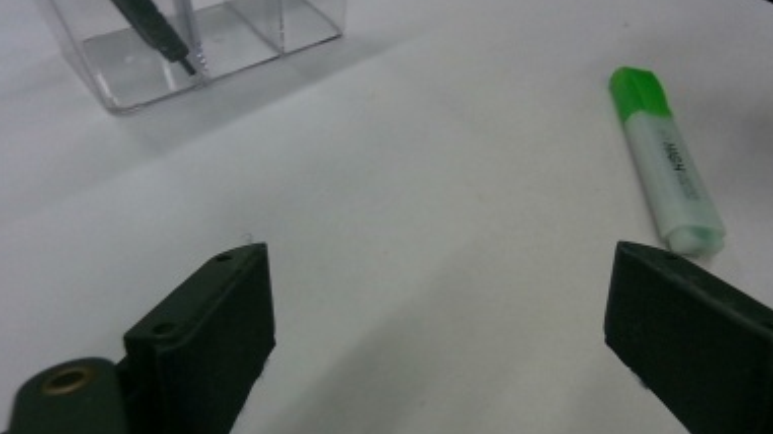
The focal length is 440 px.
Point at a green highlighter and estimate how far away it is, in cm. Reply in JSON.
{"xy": [690, 228], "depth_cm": 18.3}
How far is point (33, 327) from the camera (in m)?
0.134
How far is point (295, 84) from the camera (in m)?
0.217
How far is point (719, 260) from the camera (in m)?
0.195
